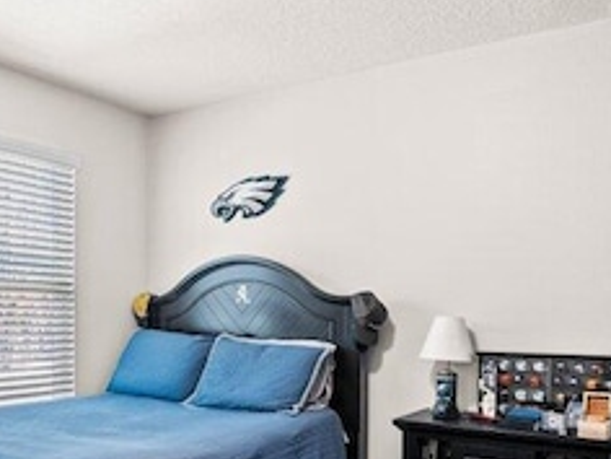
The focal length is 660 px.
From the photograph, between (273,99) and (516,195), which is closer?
(516,195)

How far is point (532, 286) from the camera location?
3129mm

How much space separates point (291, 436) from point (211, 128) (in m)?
2.08

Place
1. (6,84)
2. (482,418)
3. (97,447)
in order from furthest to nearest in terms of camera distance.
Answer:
(6,84)
(482,418)
(97,447)

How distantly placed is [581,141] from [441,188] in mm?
631

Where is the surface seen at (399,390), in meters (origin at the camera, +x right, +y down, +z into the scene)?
(0.47, 0.84, 3.35)

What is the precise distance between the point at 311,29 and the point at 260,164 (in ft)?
3.21

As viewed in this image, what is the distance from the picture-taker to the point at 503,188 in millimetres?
3253

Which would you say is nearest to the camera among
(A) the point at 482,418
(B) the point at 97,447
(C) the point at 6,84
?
(B) the point at 97,447

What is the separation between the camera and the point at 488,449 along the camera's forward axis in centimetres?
270

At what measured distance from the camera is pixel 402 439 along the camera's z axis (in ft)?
9.83

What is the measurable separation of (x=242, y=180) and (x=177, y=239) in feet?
1.97

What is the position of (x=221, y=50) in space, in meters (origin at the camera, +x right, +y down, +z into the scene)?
(-0.43, -0.83, 3.35)

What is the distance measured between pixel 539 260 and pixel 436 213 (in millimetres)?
538

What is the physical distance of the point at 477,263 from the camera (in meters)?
3.26

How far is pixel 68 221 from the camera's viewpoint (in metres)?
3.74

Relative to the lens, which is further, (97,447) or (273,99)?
(273,99)

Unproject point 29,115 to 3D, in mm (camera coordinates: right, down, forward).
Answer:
(-1504, -592, 3571)

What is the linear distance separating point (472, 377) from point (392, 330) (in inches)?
18.2

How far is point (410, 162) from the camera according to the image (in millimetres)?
3495

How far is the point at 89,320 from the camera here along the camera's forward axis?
381 centimetres

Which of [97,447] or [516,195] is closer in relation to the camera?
[97,447]

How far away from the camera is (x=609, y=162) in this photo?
305 centimetres
